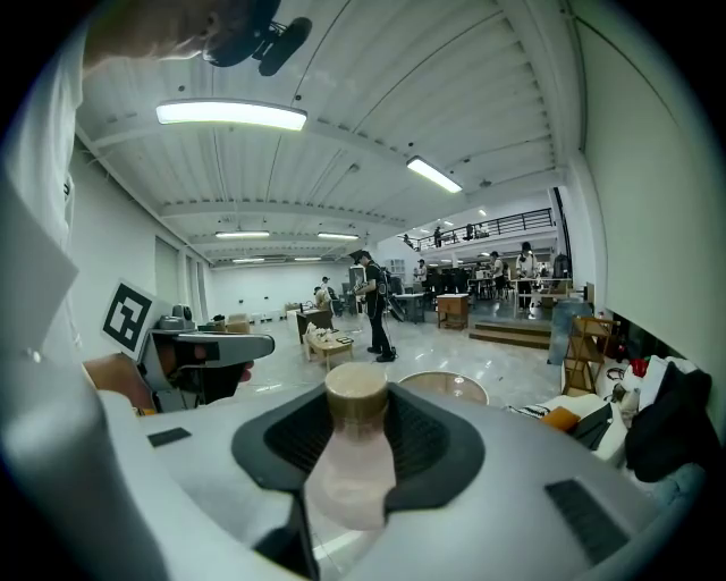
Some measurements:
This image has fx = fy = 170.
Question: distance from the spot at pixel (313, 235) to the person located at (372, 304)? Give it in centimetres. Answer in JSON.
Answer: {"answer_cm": 336.4}

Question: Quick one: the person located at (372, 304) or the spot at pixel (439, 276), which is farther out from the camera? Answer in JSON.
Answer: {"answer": "spot at pixel (439, 276)"}

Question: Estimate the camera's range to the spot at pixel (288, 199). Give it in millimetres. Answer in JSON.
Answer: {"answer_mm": 2706}

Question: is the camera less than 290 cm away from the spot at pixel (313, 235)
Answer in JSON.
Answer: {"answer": false}

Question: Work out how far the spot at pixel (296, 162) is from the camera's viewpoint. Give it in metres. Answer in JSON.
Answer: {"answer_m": 1.825}

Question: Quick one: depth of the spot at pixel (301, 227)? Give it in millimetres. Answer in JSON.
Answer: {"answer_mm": 4204}

